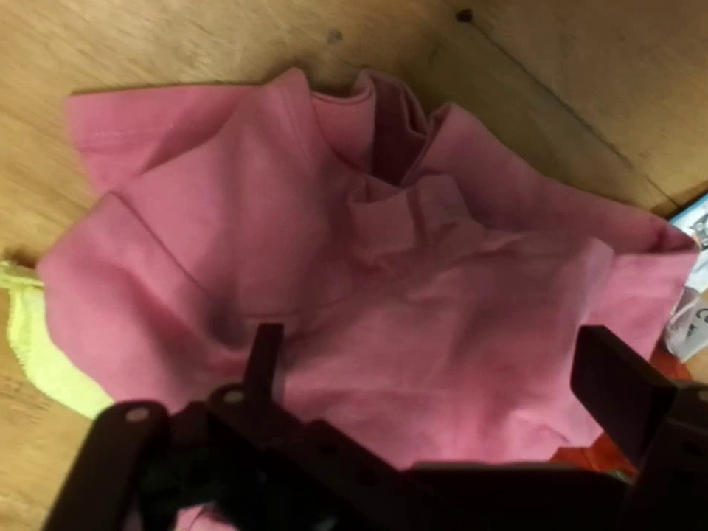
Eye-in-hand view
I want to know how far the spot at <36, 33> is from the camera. 7.2 inches
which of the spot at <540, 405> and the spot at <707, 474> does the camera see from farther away the spot at <540, 405>
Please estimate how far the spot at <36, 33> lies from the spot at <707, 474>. 8.7 inches
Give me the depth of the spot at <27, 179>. 8.0 inches
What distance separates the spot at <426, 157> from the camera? 7.7 inches
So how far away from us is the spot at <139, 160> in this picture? 7.8 inches
